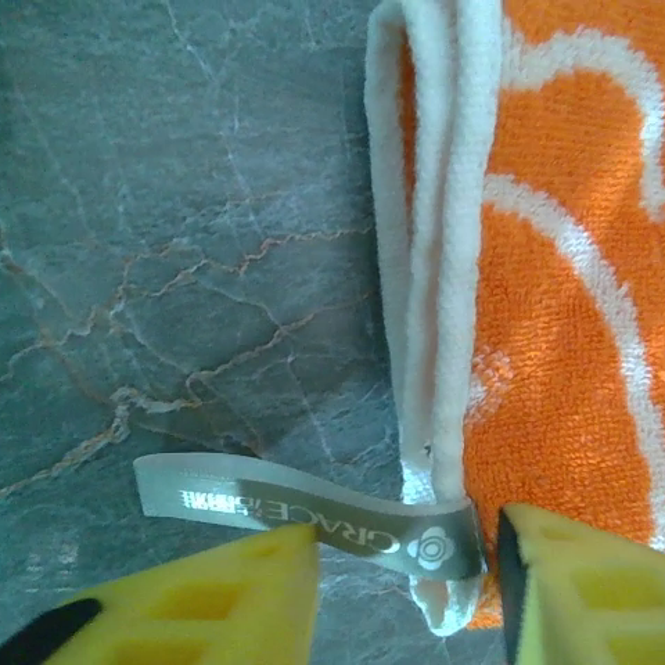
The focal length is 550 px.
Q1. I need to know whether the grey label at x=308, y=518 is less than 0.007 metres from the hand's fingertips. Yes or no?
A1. no

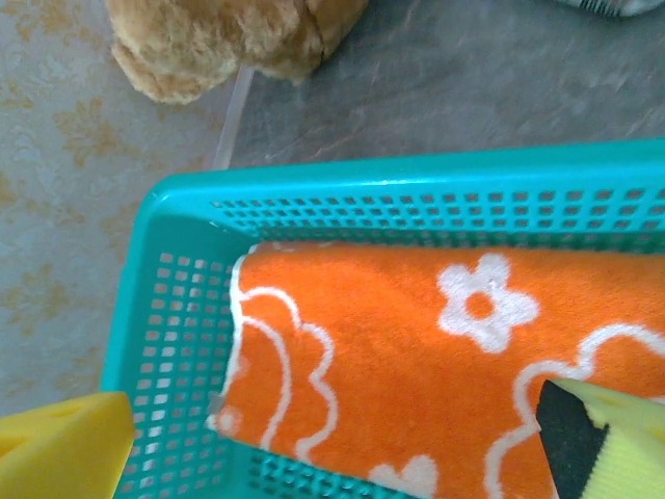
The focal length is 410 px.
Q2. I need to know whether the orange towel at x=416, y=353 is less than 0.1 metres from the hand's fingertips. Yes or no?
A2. no

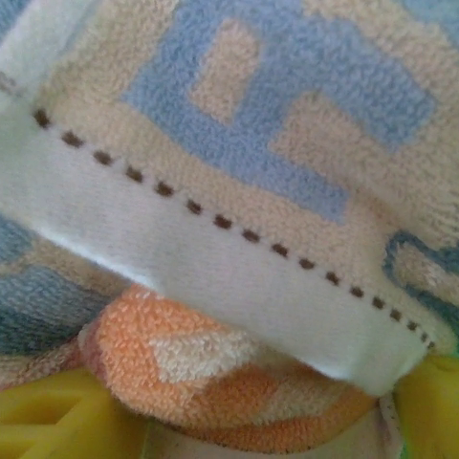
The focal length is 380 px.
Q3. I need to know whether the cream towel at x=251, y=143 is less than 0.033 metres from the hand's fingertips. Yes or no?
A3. no

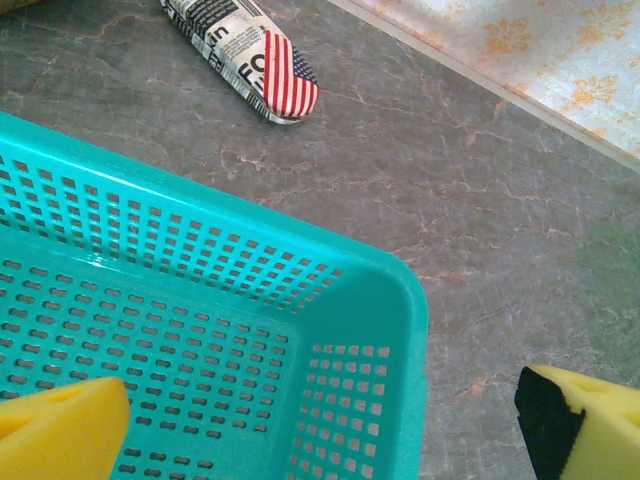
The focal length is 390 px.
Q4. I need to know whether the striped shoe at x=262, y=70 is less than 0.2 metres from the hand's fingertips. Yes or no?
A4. no

